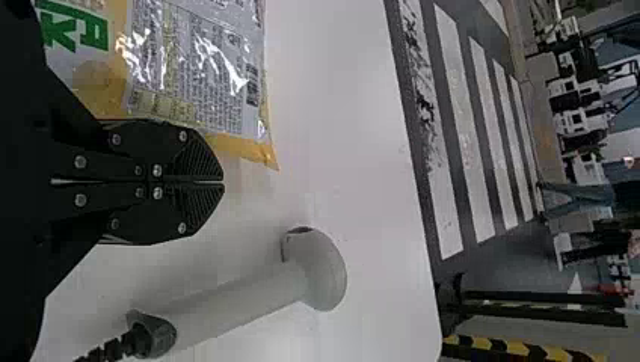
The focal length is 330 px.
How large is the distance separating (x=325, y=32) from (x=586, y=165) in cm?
888.7

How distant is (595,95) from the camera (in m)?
7.47

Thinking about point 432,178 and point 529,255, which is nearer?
point 432,178

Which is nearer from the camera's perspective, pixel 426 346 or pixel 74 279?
pixel 74 279

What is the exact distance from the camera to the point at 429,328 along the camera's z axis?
482 millimetres

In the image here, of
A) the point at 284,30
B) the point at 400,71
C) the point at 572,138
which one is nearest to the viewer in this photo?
the point at 284,30

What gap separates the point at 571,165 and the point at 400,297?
8.85 metres

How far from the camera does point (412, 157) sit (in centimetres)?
219.2

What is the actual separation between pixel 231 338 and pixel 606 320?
199.8 cm

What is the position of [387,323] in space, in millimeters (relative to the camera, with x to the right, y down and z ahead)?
(78, 181, 410)

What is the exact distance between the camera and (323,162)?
0.38 metres

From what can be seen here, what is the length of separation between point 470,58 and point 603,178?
19.905 ft

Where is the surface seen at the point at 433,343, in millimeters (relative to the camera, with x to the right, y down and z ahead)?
(162, 244, 484)

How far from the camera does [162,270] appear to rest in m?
0.23

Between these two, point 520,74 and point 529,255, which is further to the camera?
point 520,74

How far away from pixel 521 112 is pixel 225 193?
237.48 inches

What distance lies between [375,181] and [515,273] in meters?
3.76

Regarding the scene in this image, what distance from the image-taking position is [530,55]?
5.69 m

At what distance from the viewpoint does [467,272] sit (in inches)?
99.54

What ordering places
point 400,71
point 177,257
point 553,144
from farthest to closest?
point 553,144
point 400,71
point 177,257

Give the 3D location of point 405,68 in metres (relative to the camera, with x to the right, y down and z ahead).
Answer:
(0.572, -0.794, 2.338)

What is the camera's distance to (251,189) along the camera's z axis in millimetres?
297

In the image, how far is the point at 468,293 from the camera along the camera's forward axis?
235.7 centimetres
